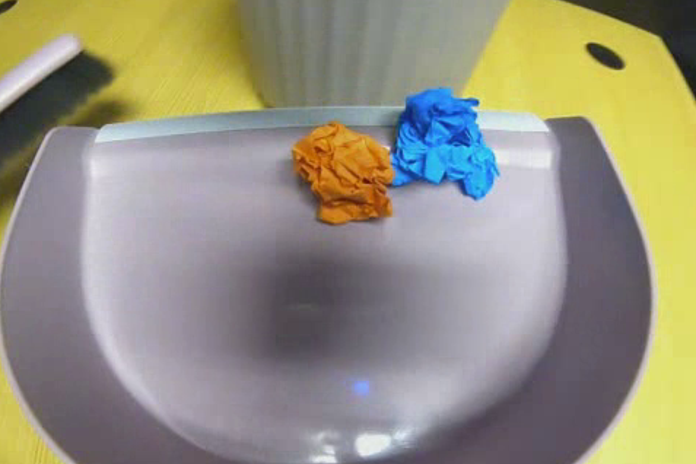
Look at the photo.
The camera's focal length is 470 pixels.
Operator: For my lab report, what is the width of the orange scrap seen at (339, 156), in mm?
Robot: It measures about 31 millimetres.
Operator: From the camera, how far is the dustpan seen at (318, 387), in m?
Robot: Approximately 0.151 metres.
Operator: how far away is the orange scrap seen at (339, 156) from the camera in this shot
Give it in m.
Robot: Depth: 0.158 metres.
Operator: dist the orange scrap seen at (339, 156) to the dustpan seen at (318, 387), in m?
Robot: I get 0.090 metres.
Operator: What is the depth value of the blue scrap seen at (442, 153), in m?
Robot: 0.159 metres from the camera.
